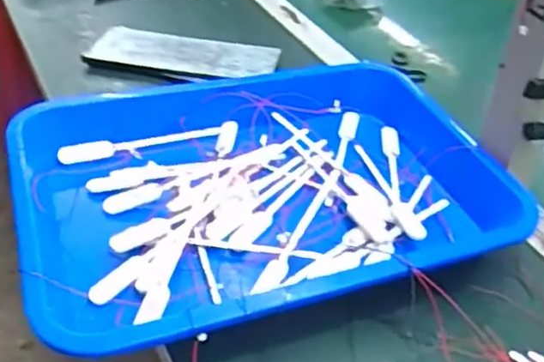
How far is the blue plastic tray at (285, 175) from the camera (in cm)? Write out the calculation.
Opposite edges: (17, 258), (530, 191)
Real size ≈ 41.6 cm
Size in the image = √((530 − 17)² + (258 − 191)²) = 517 px
Focal length ≈ 650 px
Distance from the camera = focal length × real size ÷ size in the image = 650 × 41.6 ÷ 517 = 52.3 cm
